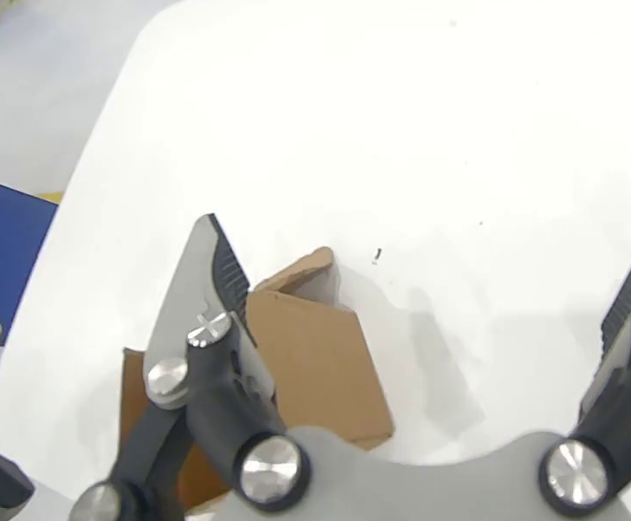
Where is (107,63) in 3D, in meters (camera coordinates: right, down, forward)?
(-1.226, -1.161, 2.620)

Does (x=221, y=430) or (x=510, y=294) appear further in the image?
(x=510, y=294)

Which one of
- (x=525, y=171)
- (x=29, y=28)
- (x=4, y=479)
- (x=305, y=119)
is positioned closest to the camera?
(x=525, y=171)

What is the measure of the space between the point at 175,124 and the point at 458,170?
0.371 m

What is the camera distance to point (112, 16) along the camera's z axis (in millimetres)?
2875

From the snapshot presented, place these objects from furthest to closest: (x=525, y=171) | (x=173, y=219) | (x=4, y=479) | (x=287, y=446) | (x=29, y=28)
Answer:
1. (x=29, y=28)
2. (x=173, y=219)
3. (x=4, y=479)
4. (x=525, y=171)
5. (x=287, y=446)

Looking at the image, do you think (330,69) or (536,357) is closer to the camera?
(536,357)

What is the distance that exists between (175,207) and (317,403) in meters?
0.304

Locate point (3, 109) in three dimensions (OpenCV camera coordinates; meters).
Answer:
(-2.335, -1.127, 3.463)

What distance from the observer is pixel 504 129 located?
0.260 meters

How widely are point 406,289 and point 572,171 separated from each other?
130mm

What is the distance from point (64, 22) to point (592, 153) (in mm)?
4268

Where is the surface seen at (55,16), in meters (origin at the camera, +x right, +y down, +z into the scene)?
(-2.178, -2.012, 3.653)

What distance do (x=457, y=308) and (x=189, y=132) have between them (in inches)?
14.68

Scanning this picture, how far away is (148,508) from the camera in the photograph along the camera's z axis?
8.1cm

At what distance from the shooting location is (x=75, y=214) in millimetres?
589

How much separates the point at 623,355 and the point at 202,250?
91 mm

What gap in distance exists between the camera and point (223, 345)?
86 mm

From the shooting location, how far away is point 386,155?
31.4 centimetres

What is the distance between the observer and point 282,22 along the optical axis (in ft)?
1.497

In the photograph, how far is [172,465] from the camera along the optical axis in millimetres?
89

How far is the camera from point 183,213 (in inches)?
17.64

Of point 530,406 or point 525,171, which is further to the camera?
point 525,171
